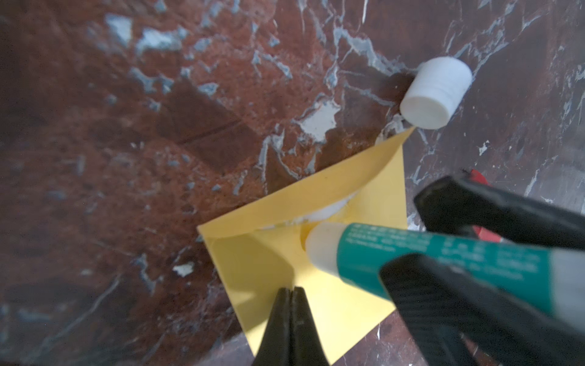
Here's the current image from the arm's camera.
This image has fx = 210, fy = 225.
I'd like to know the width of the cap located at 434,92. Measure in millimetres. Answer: 23 millimetres
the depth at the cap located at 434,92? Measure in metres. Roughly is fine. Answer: 0.09 metres
